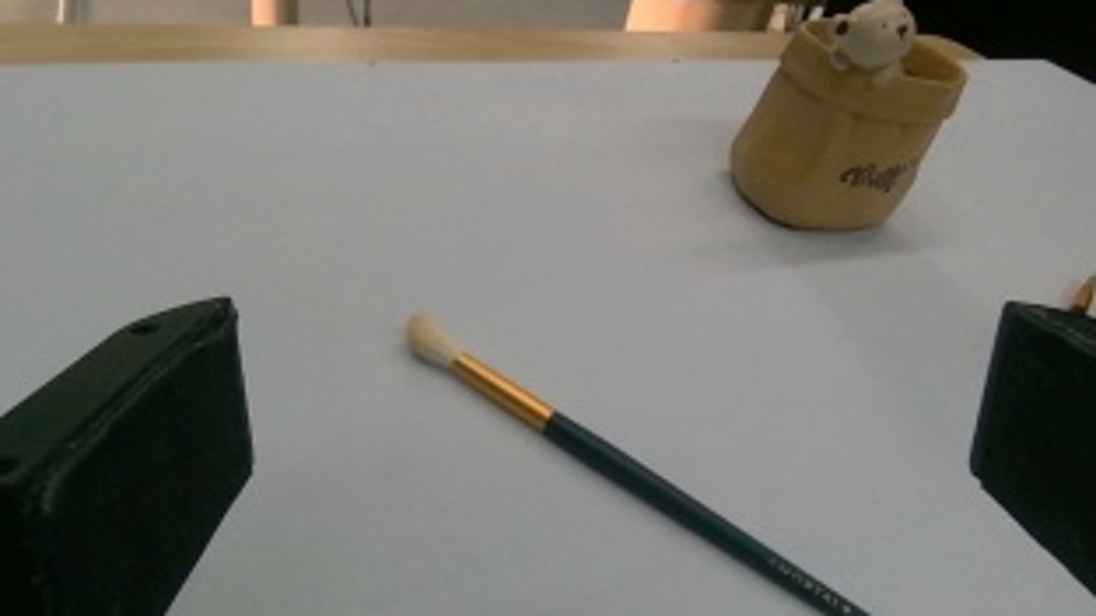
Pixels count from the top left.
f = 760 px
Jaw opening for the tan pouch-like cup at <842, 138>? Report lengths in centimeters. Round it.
7
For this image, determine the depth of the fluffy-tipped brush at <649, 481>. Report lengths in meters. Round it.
0.22
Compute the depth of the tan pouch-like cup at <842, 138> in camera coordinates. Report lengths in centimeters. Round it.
32
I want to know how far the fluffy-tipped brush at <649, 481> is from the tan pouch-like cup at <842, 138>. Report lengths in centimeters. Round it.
19
